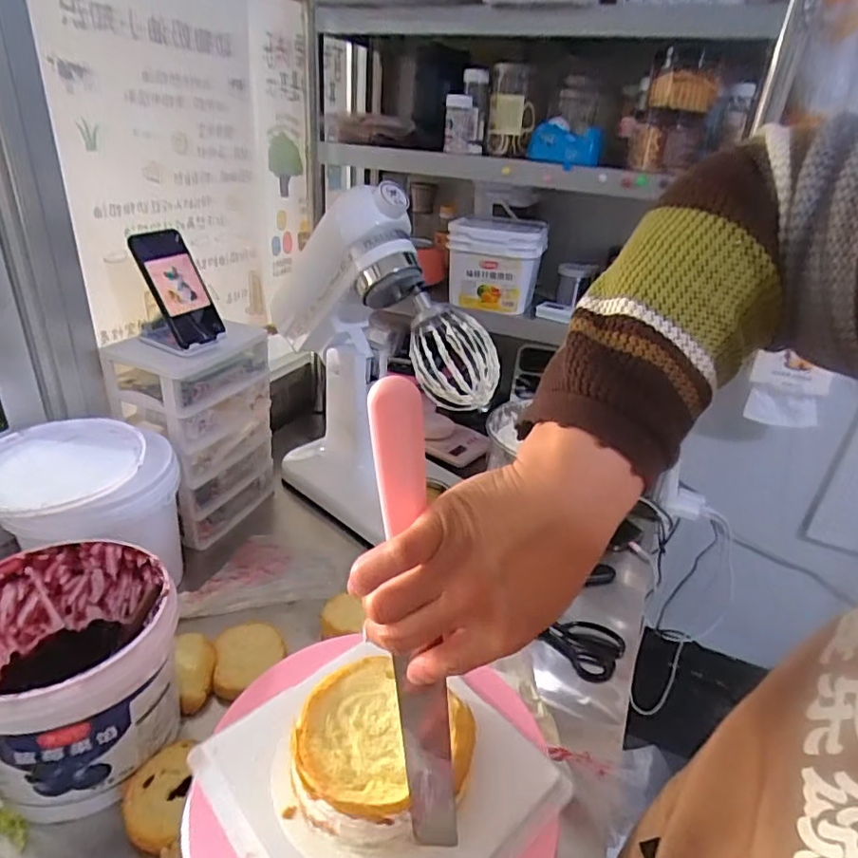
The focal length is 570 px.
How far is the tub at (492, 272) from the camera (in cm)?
103.3
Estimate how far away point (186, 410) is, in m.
0.825
